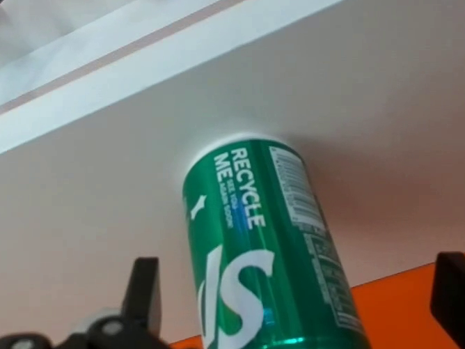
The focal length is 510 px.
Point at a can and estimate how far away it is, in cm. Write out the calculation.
Pixel: (266, 251)
Endpoints: (193, 275), (338, 256)
Apparent size = √((338 - 193)² + (275 - 256)²) = 146 px
True size ≈ 5.2 cm
Depth = focal length · true size / apparent size = 510 · 5.2 / 146 = 18.2 cm
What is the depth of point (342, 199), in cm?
25.4
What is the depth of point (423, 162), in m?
0.240
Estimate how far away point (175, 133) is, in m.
0.206
